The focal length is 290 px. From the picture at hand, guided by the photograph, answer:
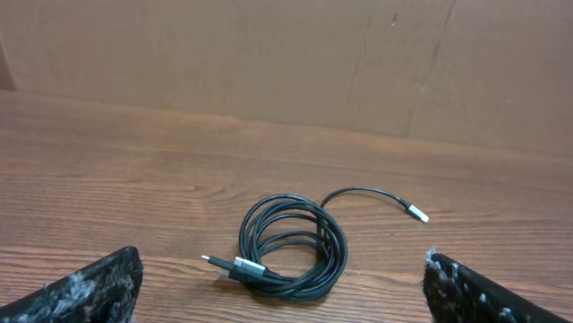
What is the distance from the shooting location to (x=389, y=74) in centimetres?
56.8

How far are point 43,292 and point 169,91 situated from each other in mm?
557

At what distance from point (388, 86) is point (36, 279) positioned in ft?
1.937

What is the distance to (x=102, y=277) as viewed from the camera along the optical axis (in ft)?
0.246

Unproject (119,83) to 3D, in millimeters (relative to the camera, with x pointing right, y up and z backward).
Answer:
(-321, 150, -552)

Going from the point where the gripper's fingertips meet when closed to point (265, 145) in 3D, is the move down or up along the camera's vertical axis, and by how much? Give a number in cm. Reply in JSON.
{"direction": "up", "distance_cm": 6.3}

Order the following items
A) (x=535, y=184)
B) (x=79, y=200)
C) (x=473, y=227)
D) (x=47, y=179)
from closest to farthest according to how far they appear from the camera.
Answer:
(x=79, y=200) → (x=47, y=179) → (x=473, y=227) → (x=535, y=184)

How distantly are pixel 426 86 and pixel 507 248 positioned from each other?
0.342 metres

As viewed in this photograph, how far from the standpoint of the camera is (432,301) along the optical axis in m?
0.091

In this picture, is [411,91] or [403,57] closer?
[403,57]

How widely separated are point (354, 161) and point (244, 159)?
188 mm

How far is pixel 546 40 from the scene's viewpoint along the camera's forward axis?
54.8 centimetres

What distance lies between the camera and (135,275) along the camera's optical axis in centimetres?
9.2

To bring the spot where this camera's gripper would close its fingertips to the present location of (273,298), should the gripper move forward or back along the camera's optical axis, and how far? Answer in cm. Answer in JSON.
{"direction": "forward", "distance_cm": 17.0}

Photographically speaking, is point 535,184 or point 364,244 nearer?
point 364,244

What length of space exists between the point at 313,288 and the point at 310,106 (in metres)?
0.402

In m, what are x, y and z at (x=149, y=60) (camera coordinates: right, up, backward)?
(-0.253, 0.187, -0.532)

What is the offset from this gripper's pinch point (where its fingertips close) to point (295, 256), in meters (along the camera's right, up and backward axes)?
(0.009, -0.066, -0.216)

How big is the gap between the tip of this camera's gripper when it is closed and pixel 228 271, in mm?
190

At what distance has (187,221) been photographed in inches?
13.16

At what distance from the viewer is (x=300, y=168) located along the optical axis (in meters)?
0.465

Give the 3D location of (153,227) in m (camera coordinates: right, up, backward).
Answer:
(-0.148, -0.072, -0.319)

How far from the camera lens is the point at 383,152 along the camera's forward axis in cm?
55.2

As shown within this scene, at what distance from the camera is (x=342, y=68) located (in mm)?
557

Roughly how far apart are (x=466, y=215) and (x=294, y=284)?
298 mm

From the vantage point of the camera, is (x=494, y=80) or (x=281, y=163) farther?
(x=494, y=80)

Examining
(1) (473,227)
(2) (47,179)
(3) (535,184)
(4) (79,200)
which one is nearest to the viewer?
(4) (79,200)
